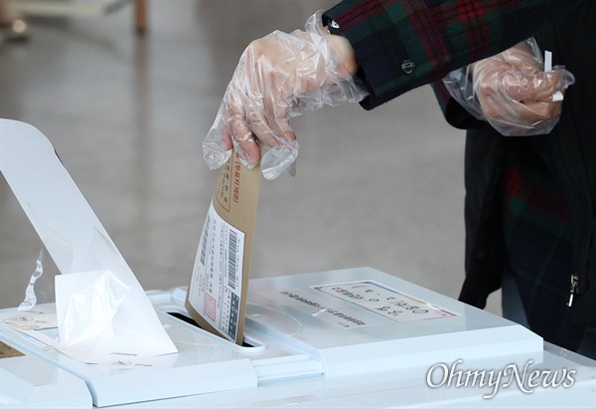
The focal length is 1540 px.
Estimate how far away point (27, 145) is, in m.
1.36
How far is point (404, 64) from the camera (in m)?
1.41
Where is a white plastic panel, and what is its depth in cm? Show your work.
Position in the image: (377, 327)
Edge pixels: (250, 300), (540, 345)
Span in the image = sqrt((540 - 250)**2 + (345 - 300)**2) = 293 px
True span ~ 26.7 cm
Depth = focal length * true span / span in the image = 1540 * 26.7 / 293 = 140.3 cm
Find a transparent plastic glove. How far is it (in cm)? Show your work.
Position in the image: (278, 97)
Edge pixels: (213, 168), (336, 37)
Span in the image = sqrt((336 - 213)**2 + (168 - 37)**2) = 180 px
True span ~ 16.6 cm
Depth = focal length * true span / span in the image = 1540 * 16.6 / 180 = 142.0 cm
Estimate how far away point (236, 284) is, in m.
1.40
